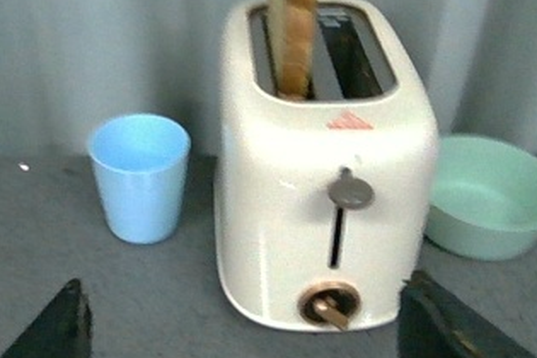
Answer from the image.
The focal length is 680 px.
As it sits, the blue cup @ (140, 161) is 8 centimeters tall.
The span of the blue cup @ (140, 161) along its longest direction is 11 centimeters.
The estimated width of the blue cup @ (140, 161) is 7 centimeters.
